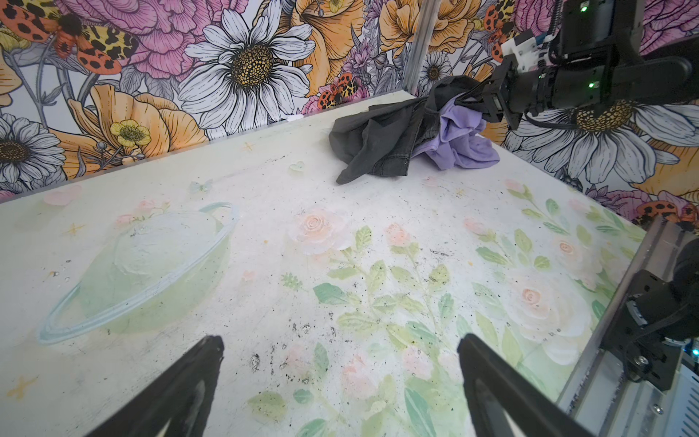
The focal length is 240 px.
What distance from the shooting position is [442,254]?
0.42 metres

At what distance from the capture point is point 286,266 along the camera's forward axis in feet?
1.27

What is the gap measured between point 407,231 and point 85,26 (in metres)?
0.62

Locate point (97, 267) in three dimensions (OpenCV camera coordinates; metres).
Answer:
(-0.359, 0.078, 0.361)

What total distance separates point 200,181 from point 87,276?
0.22m

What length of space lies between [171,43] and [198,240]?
0.35m

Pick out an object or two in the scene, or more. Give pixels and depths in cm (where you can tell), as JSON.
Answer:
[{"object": "counter", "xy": [264, 227], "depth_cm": 43.1}, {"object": "cloth", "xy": [462, 142]}]

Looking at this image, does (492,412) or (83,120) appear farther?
(83,120)

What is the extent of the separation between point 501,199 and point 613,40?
0.29 m

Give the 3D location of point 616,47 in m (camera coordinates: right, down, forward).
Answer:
(0.326, -0.180, 0.290)

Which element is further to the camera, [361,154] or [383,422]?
[361,154]

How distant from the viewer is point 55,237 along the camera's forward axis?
387 millimetres

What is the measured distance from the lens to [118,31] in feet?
1.36

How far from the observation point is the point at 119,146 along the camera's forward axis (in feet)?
1.67

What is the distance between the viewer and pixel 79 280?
0.35 meters

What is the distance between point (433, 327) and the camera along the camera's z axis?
343 millimetres

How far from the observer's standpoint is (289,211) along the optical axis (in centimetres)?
46.0

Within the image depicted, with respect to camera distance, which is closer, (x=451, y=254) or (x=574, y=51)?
(x=574, y=51)
